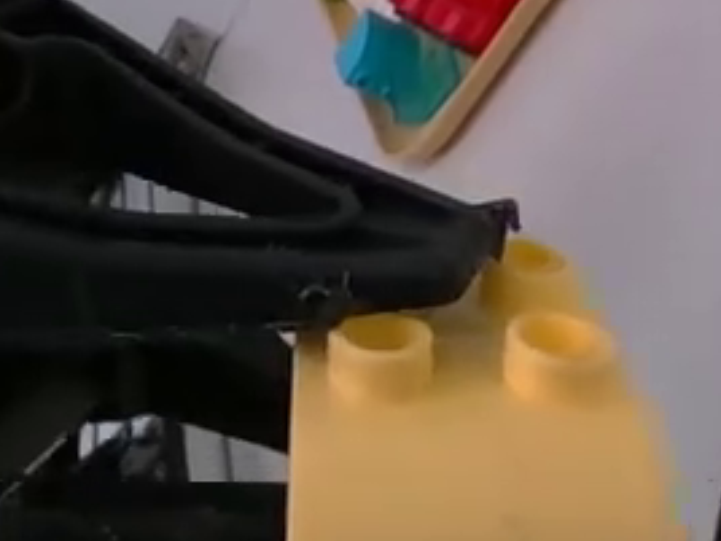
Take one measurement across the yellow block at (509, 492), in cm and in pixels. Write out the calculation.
Physical span: about 3.1 cm
Endpoints: (289, 492), (676, 492)
Apparent span = 676 - 289 = 387 px
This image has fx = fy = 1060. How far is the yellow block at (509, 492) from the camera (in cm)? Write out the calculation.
Depth = focal length * physical span / apparent span = 1060 * 3.1 / 387 = 8.5 cm
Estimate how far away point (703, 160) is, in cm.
33.6
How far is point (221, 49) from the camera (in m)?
0.82
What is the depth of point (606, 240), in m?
0.36
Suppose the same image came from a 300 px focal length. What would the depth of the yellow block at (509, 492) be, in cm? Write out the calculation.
Depth = focal length * physical span / apparent span = 300 * 3.1 / 387 = 2.4 cm
